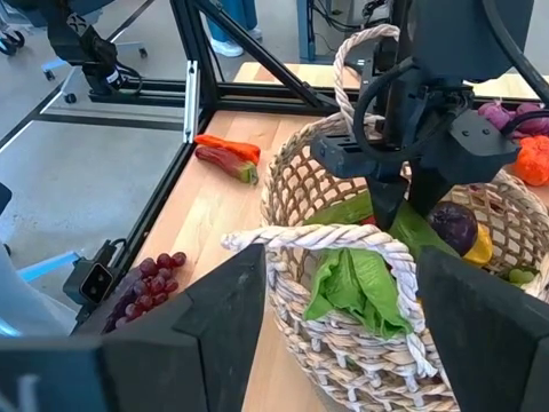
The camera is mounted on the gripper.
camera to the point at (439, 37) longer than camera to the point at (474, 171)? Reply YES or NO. NO
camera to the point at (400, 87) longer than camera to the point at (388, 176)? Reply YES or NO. NO
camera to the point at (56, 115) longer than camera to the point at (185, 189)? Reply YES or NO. YES
